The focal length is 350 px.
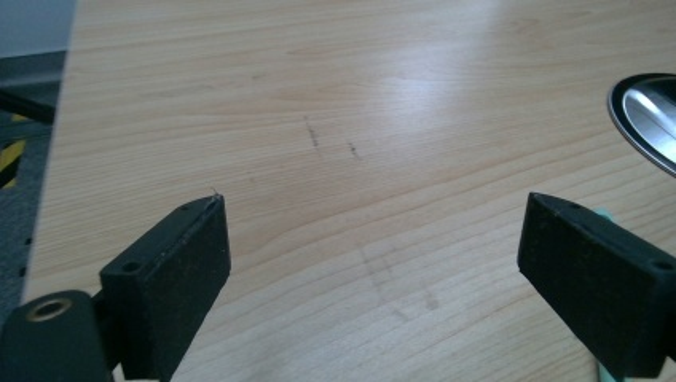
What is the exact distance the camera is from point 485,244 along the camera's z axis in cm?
17.7

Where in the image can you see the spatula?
[601, 222]

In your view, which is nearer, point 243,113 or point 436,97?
point 243,113

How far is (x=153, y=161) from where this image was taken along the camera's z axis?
19.9cm

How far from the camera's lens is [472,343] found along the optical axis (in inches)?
5.73

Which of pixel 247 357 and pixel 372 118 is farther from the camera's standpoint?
pixel 372 118

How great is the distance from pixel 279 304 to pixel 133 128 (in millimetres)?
151

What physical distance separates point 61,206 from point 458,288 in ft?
0.667

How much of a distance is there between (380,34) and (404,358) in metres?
0.268

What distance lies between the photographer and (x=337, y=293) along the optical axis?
0.512 feet

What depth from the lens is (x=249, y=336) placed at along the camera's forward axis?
14.2 cm

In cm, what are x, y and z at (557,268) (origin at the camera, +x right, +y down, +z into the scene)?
(5.3, 1.9, 8.3)

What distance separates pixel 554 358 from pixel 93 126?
277mm

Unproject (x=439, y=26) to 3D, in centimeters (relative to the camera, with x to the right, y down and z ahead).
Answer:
(9.5, -15.5, 32.4)

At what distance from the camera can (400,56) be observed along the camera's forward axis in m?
0.286

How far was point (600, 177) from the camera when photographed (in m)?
0.211

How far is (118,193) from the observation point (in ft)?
0.605

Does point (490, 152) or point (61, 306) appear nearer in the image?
point (61, 306)
